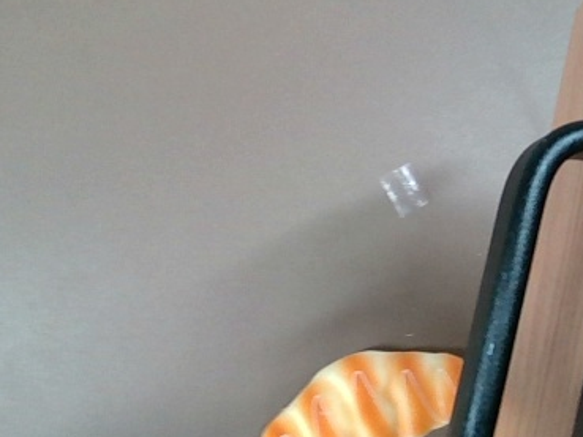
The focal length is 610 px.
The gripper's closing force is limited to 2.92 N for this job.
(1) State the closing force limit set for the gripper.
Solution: The closing force limit is 2.92 N.
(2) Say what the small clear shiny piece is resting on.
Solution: The small clear shiny piece is on the grey surface.
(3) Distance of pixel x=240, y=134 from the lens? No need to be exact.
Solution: 0.41 m
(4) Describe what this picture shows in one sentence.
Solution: A plain grey surface is seen close up, with an orange and cream bread-like item at the bottom, a small clear shiny piece above it, and a black bar with wood-coloured material at the right edge.
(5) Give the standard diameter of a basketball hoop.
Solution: 18 inches (about 46 cm)
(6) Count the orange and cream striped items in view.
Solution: There is one orange and cream striped item.
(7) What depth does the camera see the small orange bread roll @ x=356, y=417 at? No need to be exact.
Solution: 0.37 m
